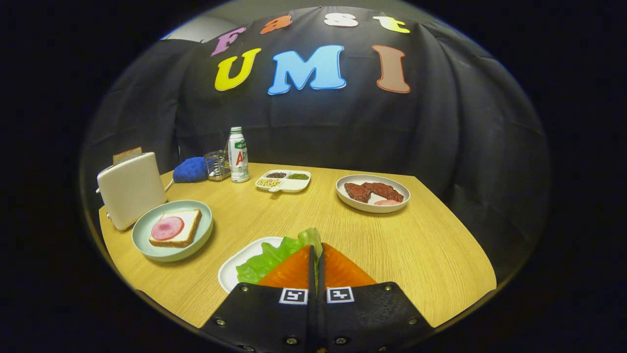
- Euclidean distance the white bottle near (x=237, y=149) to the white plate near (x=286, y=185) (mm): 211
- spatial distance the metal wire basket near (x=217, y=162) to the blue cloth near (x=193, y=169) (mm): 108
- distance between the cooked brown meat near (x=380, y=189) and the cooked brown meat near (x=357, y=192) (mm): 83
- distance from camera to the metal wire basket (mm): 490
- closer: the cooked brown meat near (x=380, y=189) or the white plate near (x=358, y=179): cooked brown meat
